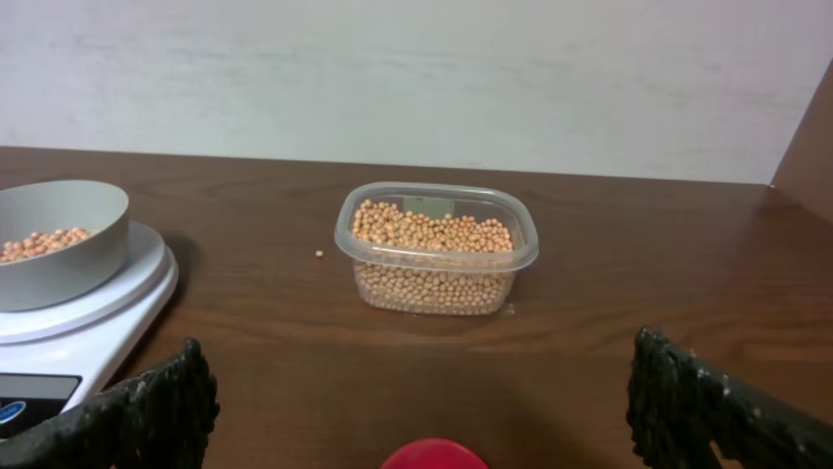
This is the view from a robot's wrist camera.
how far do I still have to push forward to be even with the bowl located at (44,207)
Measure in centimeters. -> ~23.4 centimeters
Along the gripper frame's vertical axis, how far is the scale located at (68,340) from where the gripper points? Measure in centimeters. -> down: 11.0 centimeters
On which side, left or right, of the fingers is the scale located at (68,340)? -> left
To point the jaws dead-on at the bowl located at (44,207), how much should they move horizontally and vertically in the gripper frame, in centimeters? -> left: 29.2 centimeters, down: 4.8 centimeters
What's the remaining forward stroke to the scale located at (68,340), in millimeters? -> ~149 millimeters
